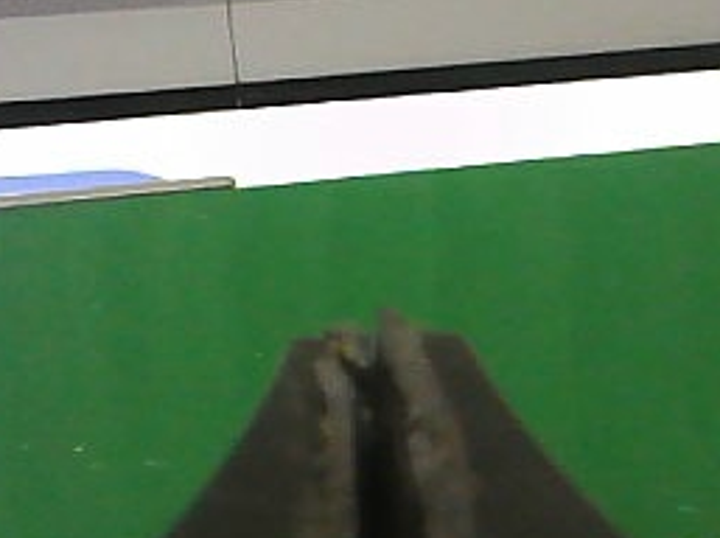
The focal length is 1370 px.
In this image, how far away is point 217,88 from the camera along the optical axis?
1.906 ft

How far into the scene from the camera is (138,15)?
1.830ft

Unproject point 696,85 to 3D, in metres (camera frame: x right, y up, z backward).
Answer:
(0.138, 0.075, -0.559)

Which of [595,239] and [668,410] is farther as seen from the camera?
[595,239]

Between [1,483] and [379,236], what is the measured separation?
115 mm

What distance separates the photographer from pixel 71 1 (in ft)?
1.800

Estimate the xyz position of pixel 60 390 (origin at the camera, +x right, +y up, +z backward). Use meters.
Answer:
(-0.067, -0.027, -0.314)

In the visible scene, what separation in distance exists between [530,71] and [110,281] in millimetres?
286

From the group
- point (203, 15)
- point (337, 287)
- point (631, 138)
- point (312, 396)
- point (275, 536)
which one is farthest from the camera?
point (203, 15)

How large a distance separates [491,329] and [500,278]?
0.020 m

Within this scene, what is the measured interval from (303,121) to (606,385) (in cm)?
28.0

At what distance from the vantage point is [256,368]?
0.316 meters

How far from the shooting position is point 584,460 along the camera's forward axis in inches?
11.07

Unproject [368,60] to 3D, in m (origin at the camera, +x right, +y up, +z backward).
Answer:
(0.004, 0.088, -0.576)

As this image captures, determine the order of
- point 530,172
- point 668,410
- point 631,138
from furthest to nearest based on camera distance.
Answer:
point 631,138
point 530,172
point 668,410

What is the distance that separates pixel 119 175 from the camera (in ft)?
1.528

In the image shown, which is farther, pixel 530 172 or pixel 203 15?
pixel 203 15

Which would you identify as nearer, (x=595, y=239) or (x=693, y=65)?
(x=595, y=239)

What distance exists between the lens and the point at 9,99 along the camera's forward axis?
578 mm

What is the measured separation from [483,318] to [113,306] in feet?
0.297

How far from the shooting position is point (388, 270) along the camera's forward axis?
0.343 m

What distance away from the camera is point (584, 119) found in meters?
0.541

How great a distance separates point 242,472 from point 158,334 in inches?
9.49
